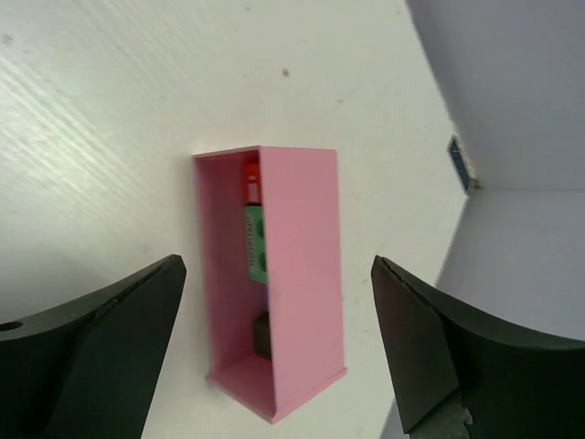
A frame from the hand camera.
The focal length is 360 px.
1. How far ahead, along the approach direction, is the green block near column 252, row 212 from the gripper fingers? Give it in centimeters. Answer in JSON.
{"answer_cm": 9.1}
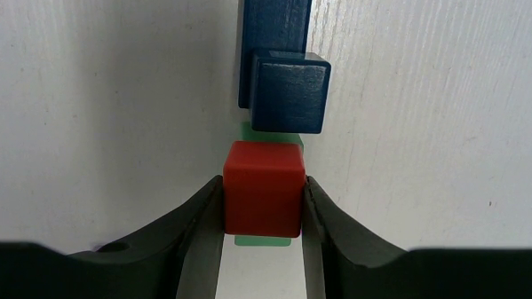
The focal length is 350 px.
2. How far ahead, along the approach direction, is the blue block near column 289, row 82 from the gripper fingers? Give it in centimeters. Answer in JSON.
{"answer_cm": 2.3}
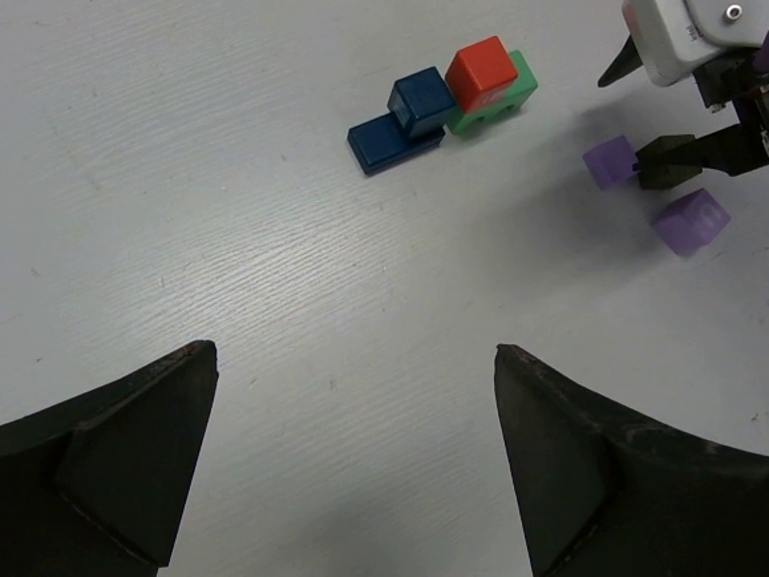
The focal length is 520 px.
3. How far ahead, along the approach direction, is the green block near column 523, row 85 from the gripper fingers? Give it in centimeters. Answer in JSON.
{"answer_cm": 24.9}
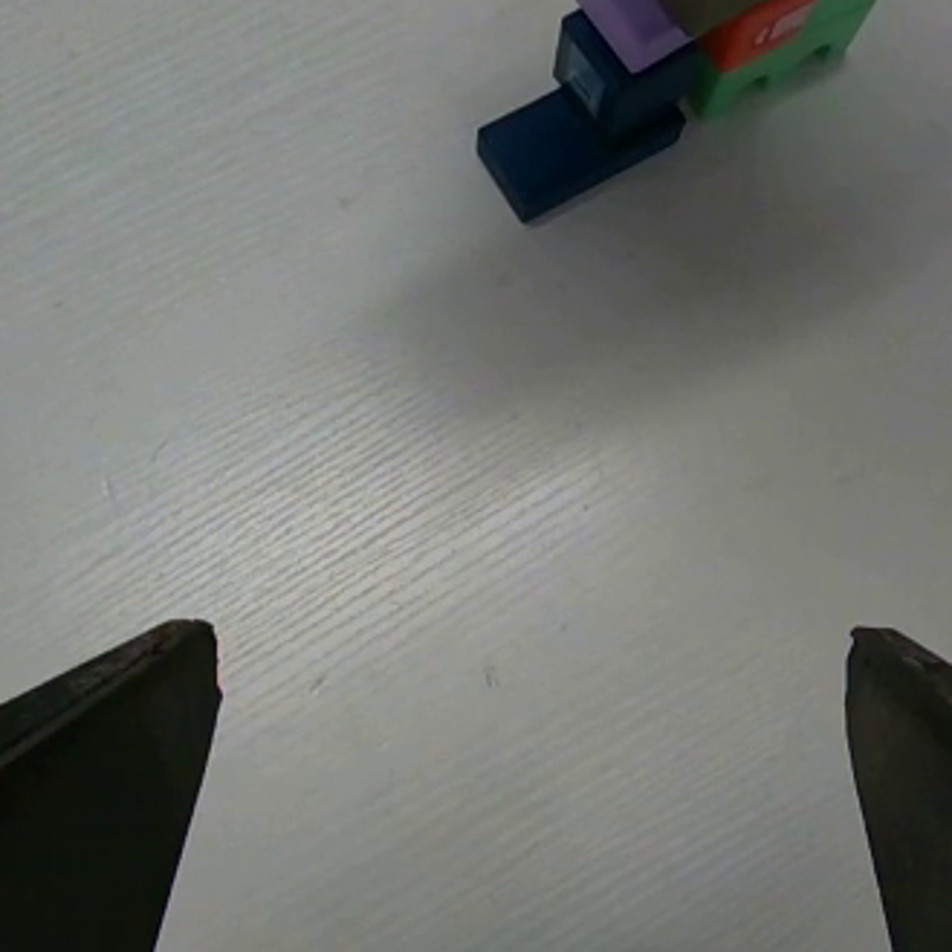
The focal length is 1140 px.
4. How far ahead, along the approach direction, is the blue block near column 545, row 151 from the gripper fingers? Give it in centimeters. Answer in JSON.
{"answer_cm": 22.6}
